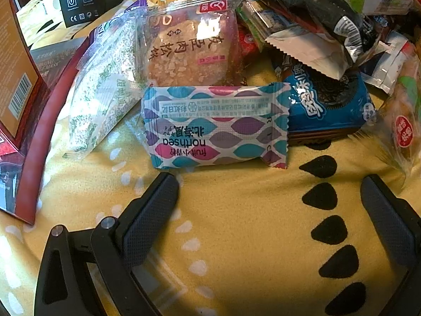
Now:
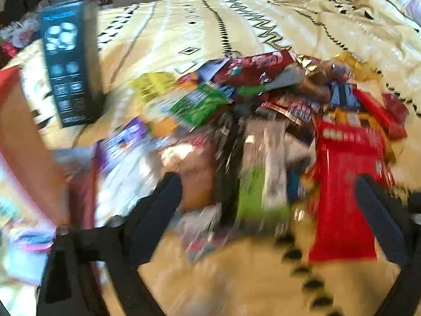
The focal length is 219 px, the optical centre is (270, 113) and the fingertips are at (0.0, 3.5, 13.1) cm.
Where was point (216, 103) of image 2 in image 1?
out of view
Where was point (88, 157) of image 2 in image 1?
[76, 47]
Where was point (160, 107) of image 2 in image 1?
out of view
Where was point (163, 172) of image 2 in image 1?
[149, 46]
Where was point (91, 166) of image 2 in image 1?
[74, 55]
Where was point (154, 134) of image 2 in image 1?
[156, 9]
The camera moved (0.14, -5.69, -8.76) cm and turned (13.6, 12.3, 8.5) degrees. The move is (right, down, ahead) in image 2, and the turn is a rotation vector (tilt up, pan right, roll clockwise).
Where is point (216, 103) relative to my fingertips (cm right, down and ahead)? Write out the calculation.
In image 1: out of view, so can't triangulate
Estimated depth ≈ 24.9 cm
Right of the camera ≈ -6.3 cm
Down from the camera ≈ -1.2 cm
Offset = (right, down, depth) − fingertips = (-6.3, -1.2, 24.9) − (0.0, 3.5, 13.1) = (-6.3, -4.7, 11.8) cm
Between the fingers? no
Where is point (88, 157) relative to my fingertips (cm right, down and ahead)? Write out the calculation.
In image 1: (76, 47)
Lens distortion: too large to triangulate
Estimated depth ≈ 19.1 cm
Right of the camera ≈ -22.0 cm
Down from the camera ≈ 5.2 cm
Offset = (right, down, depth) − fingertips = (-22.0, 5.2, 19.1) − (0.0, 3.5, 13.1) = (-22.0, 1.7, 6.0) cm
Between the fingers? no
